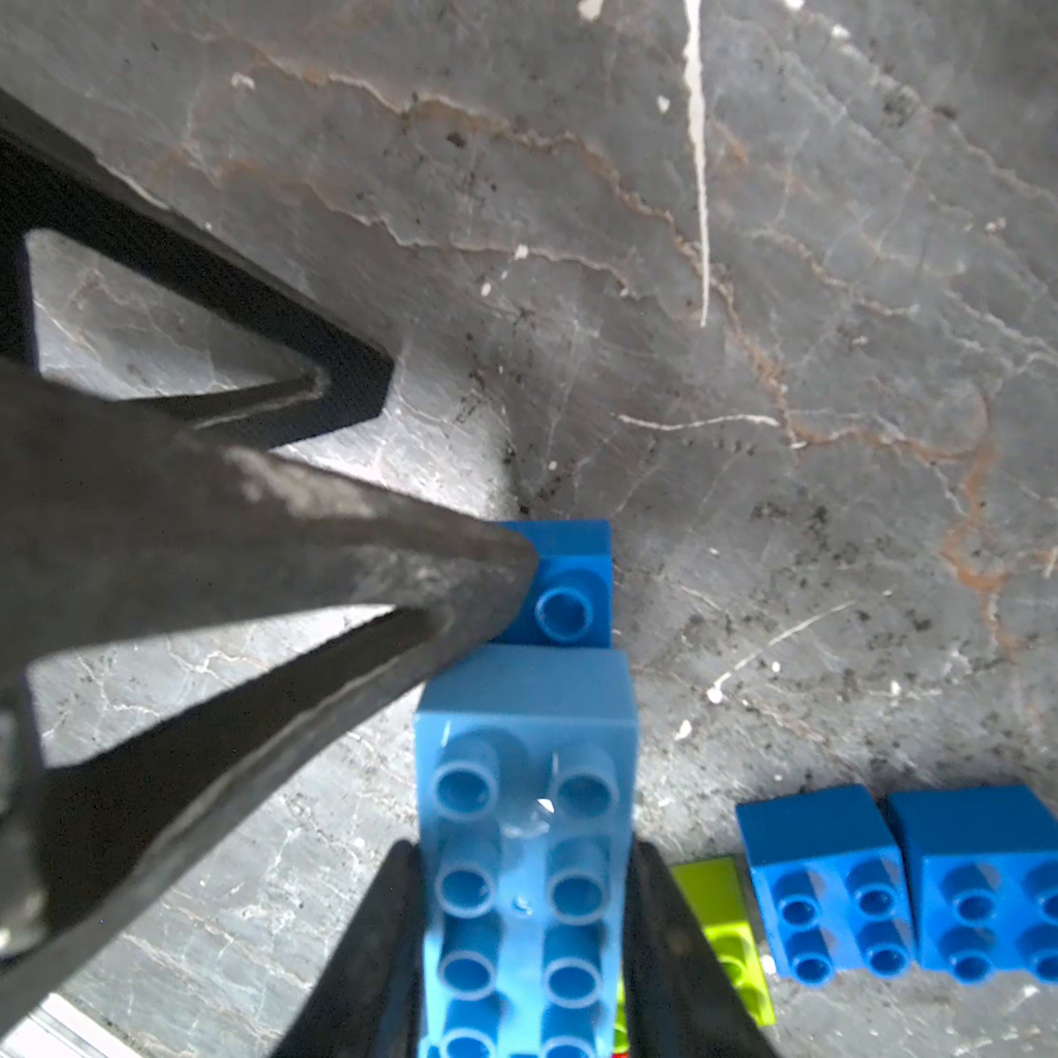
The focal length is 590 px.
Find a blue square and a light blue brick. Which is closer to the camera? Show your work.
Blue square: pixel (825, 861), depth ≈ 13.2 cm
Light blue brick: pixel (525, 718), depth ≈ 8.5 cm
Compare the depths: 8.5 < 13.2
Closer to the camera: light blue brick
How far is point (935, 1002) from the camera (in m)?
0.16
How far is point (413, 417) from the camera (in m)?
0.13
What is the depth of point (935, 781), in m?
0.14
